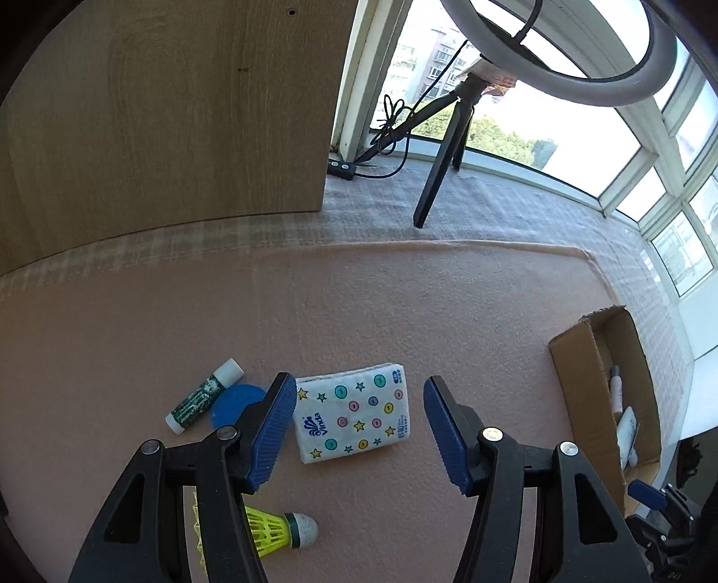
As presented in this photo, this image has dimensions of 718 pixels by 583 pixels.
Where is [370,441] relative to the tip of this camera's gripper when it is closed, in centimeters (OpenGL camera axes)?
(0.6, -5.1, -3.1)

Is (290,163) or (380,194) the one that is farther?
(380,194)

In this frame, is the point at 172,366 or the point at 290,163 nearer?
the point at 172,366

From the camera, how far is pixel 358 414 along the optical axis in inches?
6.28

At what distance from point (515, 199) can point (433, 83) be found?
0.281 m

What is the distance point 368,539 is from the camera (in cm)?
14.7

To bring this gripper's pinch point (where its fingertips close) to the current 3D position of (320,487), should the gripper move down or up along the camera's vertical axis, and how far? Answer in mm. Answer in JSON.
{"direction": "down", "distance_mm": 92}

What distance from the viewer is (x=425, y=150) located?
390 millimetres

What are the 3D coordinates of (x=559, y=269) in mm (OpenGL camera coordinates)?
(312, 58, -351)

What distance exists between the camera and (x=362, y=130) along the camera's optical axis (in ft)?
0.991

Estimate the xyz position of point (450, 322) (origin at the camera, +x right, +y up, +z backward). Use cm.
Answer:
(8.4, -1.5, -25.2)

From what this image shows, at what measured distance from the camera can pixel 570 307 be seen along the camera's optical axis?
0.316 m

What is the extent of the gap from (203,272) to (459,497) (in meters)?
0.292

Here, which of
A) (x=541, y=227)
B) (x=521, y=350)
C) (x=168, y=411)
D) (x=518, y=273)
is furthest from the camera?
(x=541, y=227)

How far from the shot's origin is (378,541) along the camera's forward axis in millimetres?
147

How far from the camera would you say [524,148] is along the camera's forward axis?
44.8 cm

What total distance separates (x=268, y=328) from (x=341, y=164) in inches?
9.21

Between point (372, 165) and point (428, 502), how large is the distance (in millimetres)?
396

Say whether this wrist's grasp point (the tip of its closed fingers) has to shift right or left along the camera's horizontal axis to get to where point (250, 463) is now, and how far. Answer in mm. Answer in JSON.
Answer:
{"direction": "left", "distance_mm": 31}

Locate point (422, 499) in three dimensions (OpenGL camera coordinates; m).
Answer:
(0.047, -0.147, -0.170)

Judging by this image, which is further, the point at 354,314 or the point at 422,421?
the point at 354,314

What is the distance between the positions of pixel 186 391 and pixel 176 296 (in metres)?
0.085

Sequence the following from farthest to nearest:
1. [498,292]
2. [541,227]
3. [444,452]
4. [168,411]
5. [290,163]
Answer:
[541,227] → [498,292] → [290,163] → [168,411] → [444,452]

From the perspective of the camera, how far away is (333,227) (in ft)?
0.916

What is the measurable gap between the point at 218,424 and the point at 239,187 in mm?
209

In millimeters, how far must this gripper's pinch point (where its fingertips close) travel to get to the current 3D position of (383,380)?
40

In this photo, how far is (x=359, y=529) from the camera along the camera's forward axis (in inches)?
5.92
